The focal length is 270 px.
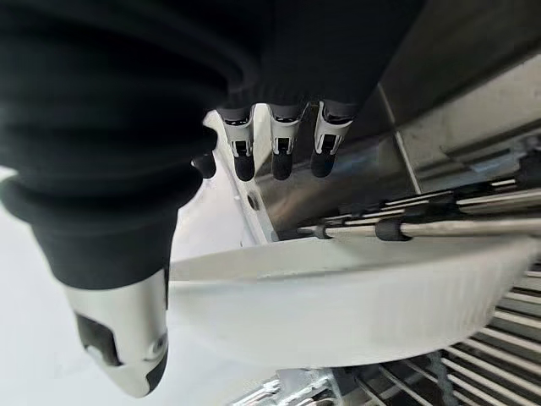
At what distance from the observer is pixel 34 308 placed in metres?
0.422

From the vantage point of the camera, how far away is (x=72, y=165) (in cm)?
4.5

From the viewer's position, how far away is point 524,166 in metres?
0.098

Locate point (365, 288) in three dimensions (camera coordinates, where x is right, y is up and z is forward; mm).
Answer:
(40, -27, 99)

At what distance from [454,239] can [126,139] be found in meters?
0.126

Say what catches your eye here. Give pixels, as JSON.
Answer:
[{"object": "dish", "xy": [355, 296]}]

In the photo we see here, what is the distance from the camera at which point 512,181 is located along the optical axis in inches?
4.38

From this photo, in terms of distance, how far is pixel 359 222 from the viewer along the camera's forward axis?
0.159m

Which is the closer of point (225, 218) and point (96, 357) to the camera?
point (96, 357)

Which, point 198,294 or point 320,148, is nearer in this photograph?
point 198,294

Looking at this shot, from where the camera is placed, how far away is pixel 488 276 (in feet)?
0.349

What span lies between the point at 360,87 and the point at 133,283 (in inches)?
3.32

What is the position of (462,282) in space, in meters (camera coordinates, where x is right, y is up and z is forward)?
(0.081, -0.026, 0.105)

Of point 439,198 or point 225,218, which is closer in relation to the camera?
point 439,198

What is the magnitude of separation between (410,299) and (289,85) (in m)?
0.091

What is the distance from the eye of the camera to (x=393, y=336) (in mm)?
112

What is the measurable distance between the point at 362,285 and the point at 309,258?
0.062 m

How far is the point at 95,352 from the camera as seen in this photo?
0.074 m
